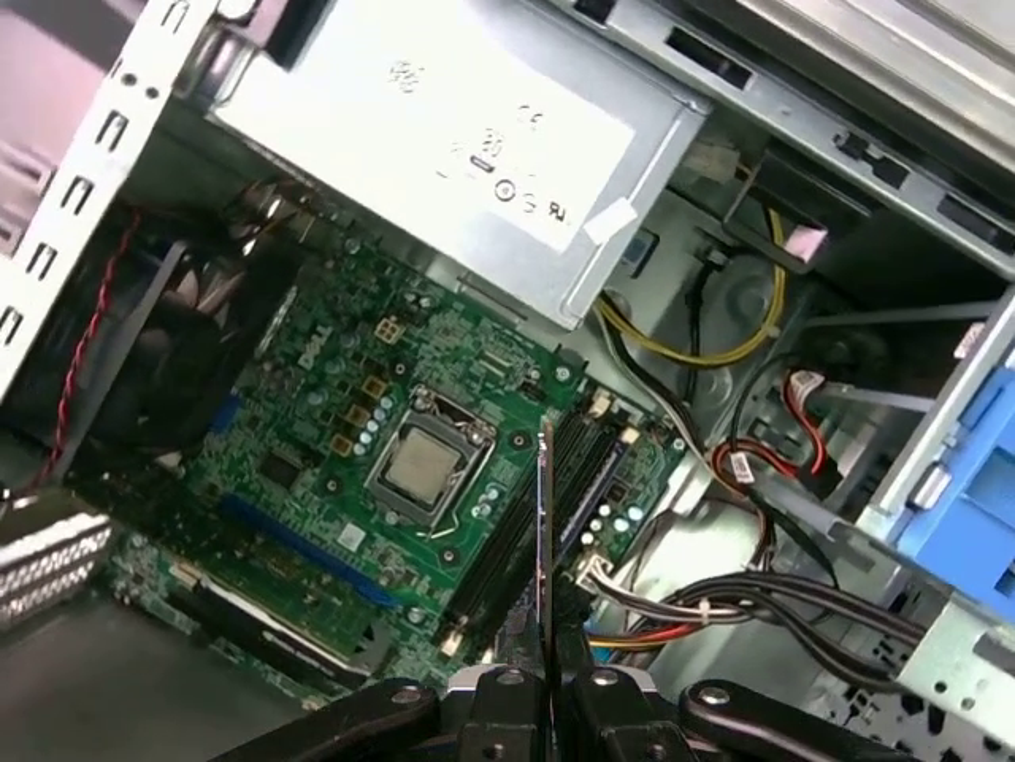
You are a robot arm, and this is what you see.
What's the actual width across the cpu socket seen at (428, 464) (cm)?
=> 4.8 cm
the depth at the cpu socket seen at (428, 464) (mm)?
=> 338 mm
